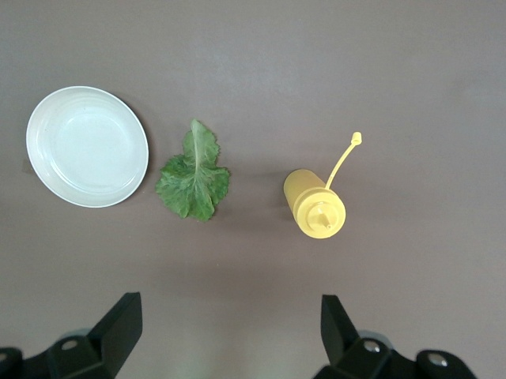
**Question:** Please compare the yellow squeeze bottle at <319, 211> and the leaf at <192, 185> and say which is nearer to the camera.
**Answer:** yellow squeeze bottle

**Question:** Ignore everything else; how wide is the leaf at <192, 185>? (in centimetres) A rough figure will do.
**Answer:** 11

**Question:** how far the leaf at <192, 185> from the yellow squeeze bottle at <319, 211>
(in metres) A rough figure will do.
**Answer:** 0.24

